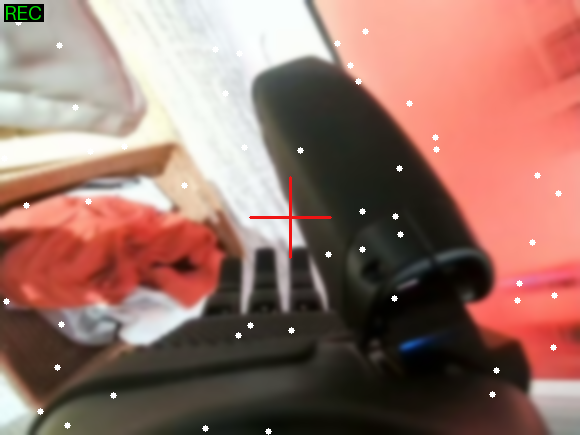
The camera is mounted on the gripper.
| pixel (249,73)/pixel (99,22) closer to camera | pixel (99,22) |
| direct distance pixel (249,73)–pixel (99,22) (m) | 0.983 |
